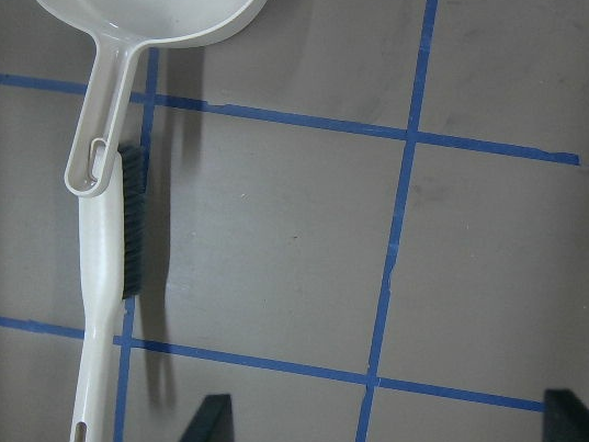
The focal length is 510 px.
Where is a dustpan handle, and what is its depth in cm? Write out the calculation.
Pixel: (91, 157)
Opposite edges: (82, 197), (118, 41)
Size in pixels = sqrt((118 - 82)^2 + (197 - 41)^2) = 160 px
Physical size: about 12.8 cm
Depth = focal length * physical size / size in pixels = 510 * 12.8 / 160 = 40.8 cm
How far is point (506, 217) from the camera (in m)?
0.469
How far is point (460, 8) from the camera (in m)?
0.447
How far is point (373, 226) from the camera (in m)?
0.476
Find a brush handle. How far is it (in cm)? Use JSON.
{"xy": [101, 221], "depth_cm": 43.0}
